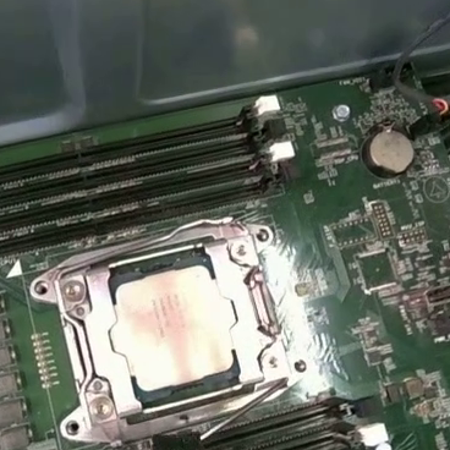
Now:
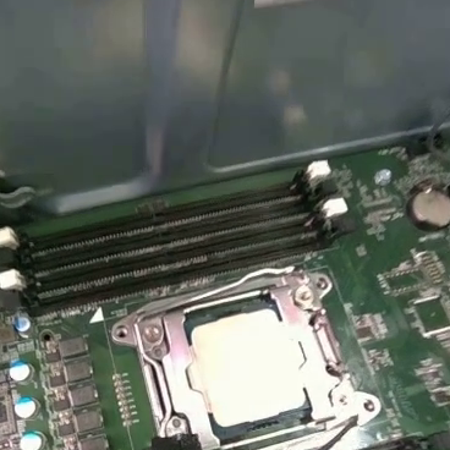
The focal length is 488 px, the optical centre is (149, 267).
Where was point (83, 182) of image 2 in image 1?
out of view
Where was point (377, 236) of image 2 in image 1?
[328, 181]
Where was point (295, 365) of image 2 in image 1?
[225, 325]
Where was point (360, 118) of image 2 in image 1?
[318, 44]
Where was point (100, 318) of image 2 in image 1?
[19, 272]
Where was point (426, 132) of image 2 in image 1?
[394, 60]
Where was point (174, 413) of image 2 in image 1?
[95, 376]
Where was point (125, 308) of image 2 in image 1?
[46, 261]
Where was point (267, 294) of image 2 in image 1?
[201, 247]
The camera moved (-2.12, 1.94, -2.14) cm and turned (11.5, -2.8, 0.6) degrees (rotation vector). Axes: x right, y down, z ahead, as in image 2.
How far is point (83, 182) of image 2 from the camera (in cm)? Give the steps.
Match in image 1: out of view, so can't triangulate
Estimated depth ≈ 22.2 cm
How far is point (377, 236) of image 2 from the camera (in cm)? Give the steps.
Match in image 1: (328, 181)
Lens distortion: small
Without the rotation = (328, 181) rotated by (-11.5, 2.8, -0.6) degrees = (352, 277)
Disparity in y = 277 − 236 = 41 px
Pixels from centre = 277 − 267 = 10 px
Depth = (focal length × move down − pixels from centre × move ahead) / disparity = (488 × 1.94 − 10 × (-2.14)) / 41 = (946.72 − (-21.4)) / 41 = 968.12 / 41 = 23.6 cm
